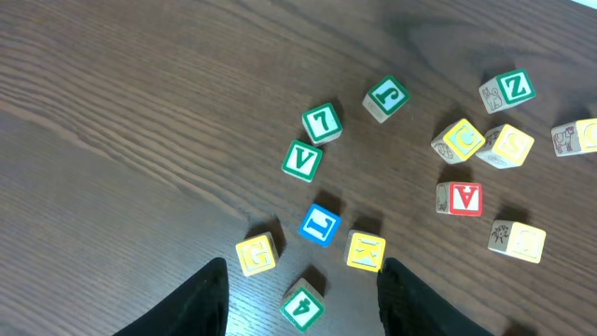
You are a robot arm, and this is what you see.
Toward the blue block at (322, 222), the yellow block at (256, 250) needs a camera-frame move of 0.06m right, 0.03m up and 0.00m forward.
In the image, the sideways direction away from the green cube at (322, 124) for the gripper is left.
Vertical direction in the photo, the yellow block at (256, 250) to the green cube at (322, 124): up.
